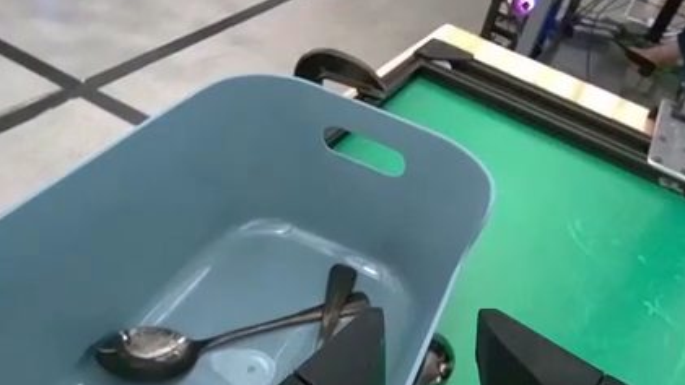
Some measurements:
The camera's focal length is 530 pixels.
Operator: Which direction along the image's vertical axis must the gripper shift to point at the dark metal spoon at pixel x=147, y=354?
Robot: down
Operator: can u tell if the dark metal spoon at pixel x=147, y=354 is left or right of gripper
Robot: left
Operator: How far forward, along the gripper's axis, is the grey-blue bin at pixel x=187, y=236 from the tips of the jaws in inches? No need to be exact. Number only.
Robot: 9
Operator: Side offset from my fingertips to the grey-blue bin at pixel x=187, y=236 in inches? No need to be exact. Number only. Use signs: + is right.
Robot: -5
Operator: Does the TCP fall short of the dark metal spoon at pixel x=147, y=354 after 3 inches along its heading? Return a boolean.
Robot: True
